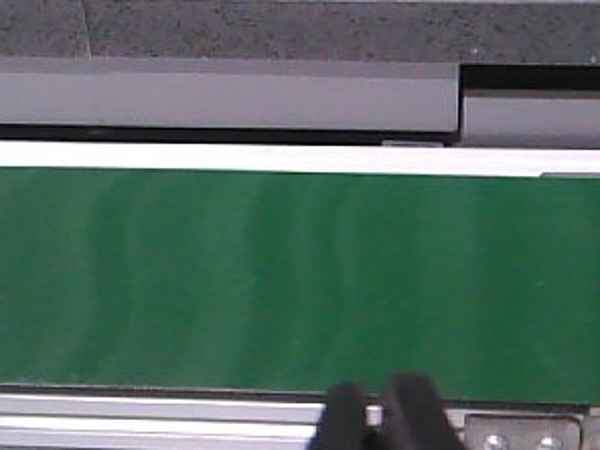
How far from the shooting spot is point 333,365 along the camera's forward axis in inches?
12.38

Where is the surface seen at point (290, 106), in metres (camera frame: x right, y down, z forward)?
(-0.006, -0.074, 0.621)

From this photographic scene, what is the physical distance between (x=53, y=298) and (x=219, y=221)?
0.074 metres

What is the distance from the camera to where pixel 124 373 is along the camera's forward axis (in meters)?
0.316

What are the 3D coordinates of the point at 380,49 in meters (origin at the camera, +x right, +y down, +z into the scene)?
(0.047, -0.103, 0.580)

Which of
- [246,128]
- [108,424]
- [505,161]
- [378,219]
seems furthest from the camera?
[246,128]

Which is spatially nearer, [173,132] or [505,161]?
[505,161]

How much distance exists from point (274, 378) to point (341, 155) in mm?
316

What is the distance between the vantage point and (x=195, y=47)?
0.593 m

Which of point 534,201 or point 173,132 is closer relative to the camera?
point 534,201

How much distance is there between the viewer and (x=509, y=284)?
35.1 cm

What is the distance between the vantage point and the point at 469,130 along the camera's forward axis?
619mm

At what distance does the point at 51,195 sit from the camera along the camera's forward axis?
424mm

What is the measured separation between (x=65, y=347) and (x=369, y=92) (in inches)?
12.84

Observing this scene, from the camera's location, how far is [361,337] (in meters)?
0.328

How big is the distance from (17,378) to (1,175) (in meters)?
0.149

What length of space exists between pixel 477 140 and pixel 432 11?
0.097 m

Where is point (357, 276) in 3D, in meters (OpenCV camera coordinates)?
(0.021, 0.019, 0.360)

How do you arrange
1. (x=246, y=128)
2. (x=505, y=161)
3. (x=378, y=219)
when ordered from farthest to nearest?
(x=246, y=128) → (x=505, y=161) → (x=378, y=219)

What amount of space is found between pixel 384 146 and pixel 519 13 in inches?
4.73

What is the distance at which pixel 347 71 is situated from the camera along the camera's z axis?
60.2cm

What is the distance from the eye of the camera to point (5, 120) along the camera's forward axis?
650 millimetres

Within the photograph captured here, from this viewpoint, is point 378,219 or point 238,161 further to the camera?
point 238,161
